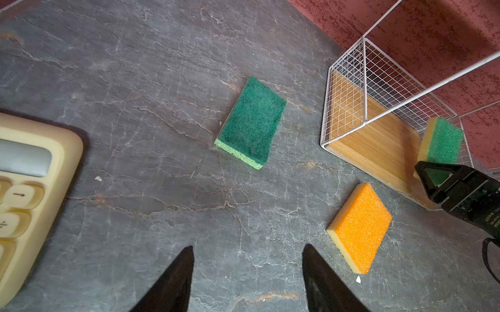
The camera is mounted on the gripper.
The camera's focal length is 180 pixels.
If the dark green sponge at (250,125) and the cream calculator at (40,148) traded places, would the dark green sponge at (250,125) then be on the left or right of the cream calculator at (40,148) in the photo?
left

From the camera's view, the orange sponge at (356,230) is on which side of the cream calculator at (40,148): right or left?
right

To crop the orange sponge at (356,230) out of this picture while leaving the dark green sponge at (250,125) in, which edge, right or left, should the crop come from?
right

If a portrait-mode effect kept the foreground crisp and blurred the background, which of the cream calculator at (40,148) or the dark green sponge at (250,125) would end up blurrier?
the dark green sponge

